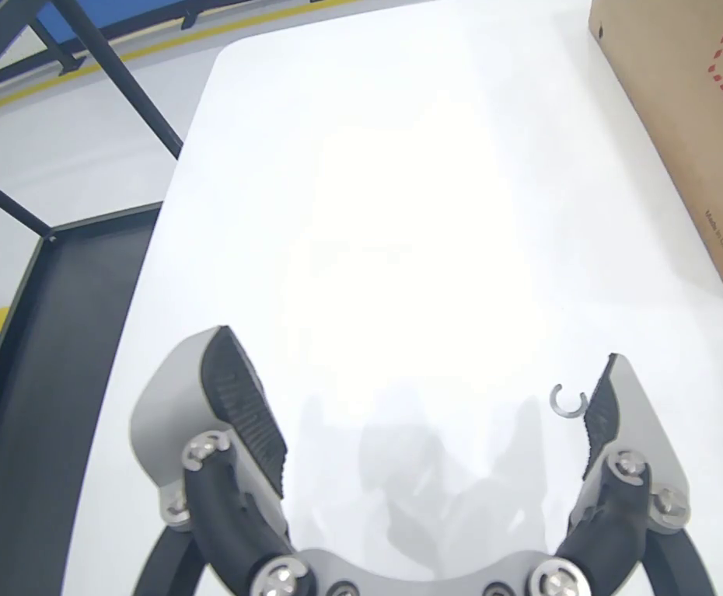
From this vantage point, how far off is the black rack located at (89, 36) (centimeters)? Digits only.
49.6
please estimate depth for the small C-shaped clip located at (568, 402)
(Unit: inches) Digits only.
6.7
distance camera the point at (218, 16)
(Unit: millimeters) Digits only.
2145
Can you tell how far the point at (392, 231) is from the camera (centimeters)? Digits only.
25.9
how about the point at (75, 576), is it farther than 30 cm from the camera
nope
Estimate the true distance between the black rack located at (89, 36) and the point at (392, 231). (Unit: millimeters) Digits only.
496
